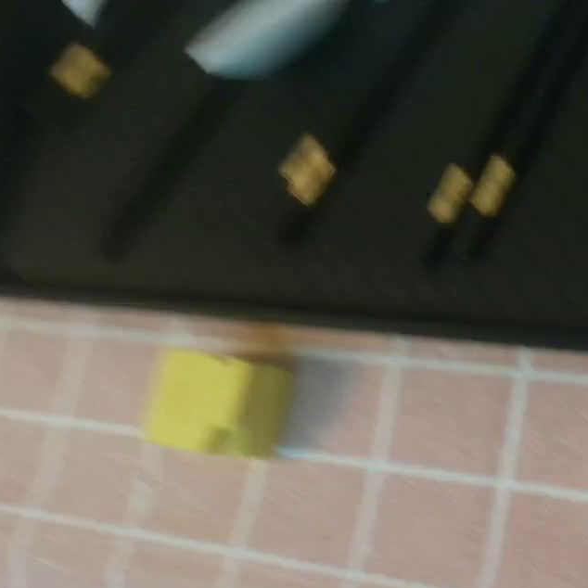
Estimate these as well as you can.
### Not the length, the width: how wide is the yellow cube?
Around 3.7 cm.

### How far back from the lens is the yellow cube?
Around 30.5 cm.

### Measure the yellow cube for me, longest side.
Around 5.4 cm.

